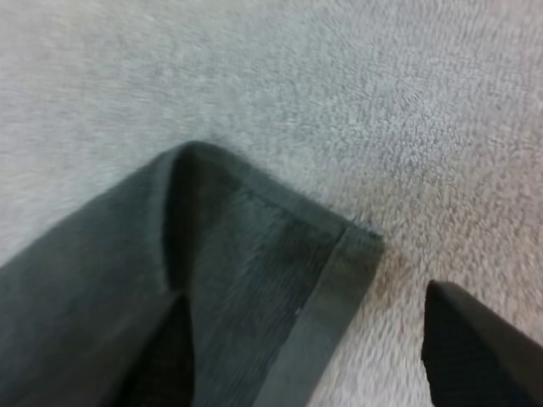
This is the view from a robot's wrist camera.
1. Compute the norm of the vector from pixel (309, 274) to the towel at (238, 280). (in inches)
Just about 0.9 in.
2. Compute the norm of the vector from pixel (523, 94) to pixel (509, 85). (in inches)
Just about 0.2 in.
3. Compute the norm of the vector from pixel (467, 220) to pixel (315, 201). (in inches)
Just about 2.2 in.
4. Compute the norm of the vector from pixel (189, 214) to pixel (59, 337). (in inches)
Just about 2.3 in.
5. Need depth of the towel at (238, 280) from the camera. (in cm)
Depth: 15.9 cm.
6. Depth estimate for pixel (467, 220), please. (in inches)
I'd estimate 7.4 in.
